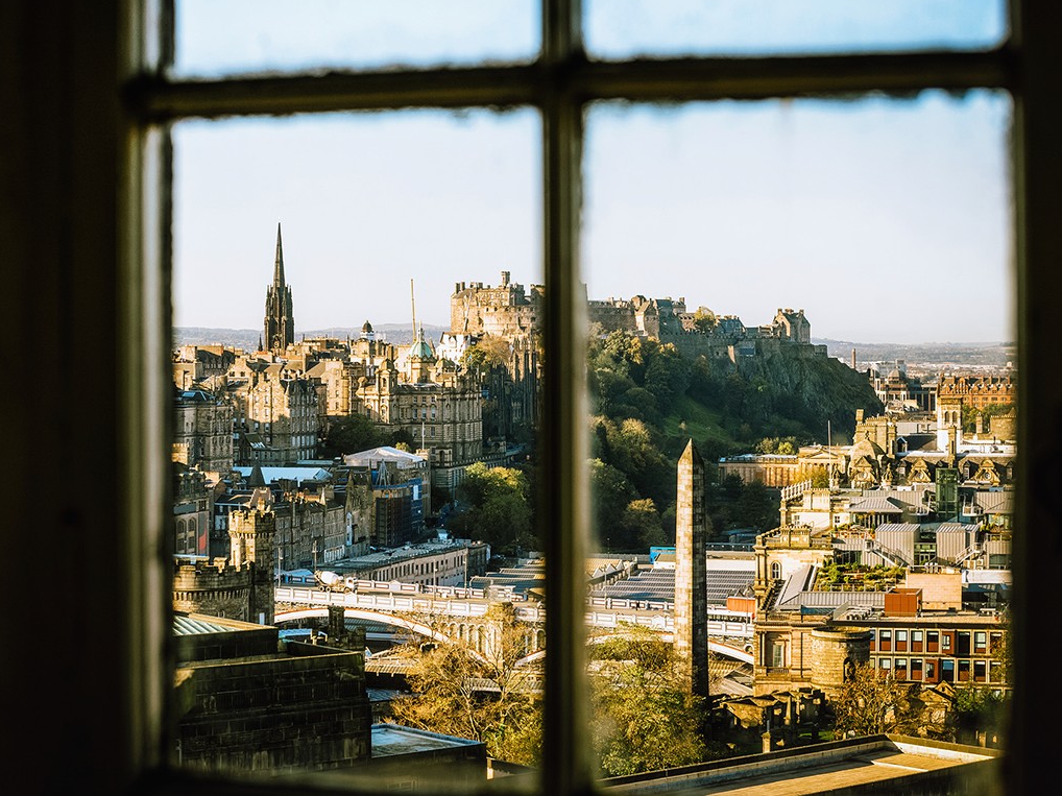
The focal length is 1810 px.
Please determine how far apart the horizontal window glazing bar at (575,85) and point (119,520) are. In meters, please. Approximately 0.386 m
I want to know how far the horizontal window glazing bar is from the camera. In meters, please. Approximately 1.107 m
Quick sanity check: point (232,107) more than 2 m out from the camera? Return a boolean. False
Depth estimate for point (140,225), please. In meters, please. Approximately 1.113 m
